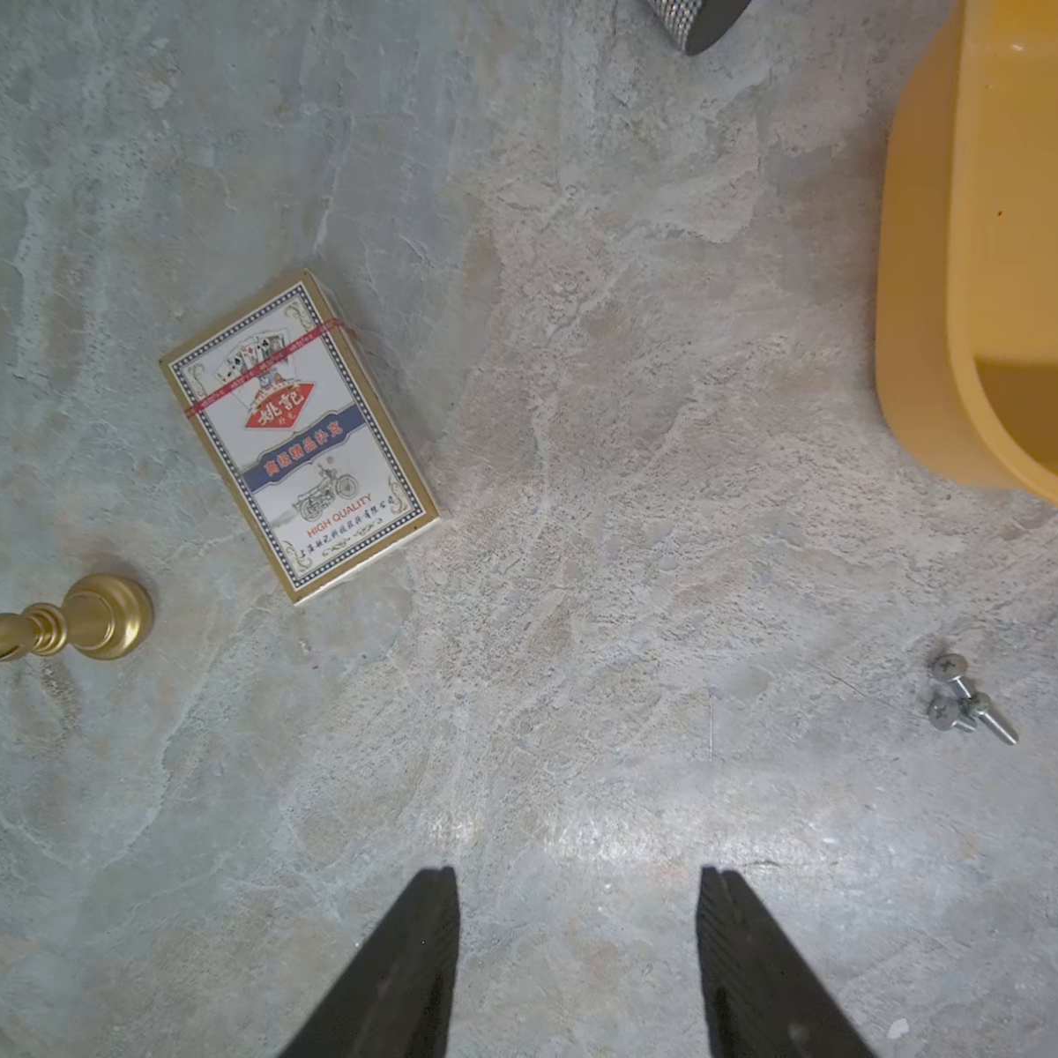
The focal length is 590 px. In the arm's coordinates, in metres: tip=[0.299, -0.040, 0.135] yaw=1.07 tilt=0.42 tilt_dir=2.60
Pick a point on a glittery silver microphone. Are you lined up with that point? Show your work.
Glittery silver microphone: at (701, 34)
Going straight down, the gripper lands at: (581, 676)
Error right in the image ≈ 0.038 m
Error up in the image ≈ 0.199 m
Image right, in the arm's axes = (cos(yaw), sin(yaw)) = (cos(1.07), sin(1.07)) = (0.480, 0.877)
Image up, in the arm's axes = (-sin(yaw), cos(yaw)) = (-0.877, 0.480)
Move = error right · image right + error up · image up = 0.038 · (0.480, 0.877) + 0.199 · (-0.877, 0.480) = (-0.156, 0.129) m
Target = tip + move = (0.299, -0.040) + (-0.156, 0.129) = (0.143, 0.089) m
Distance to move = √((-0.156)² + 0.129²) = 0.202 m
Lined up (within 0.02 m)? 0.202 ≥ 0.02, so no
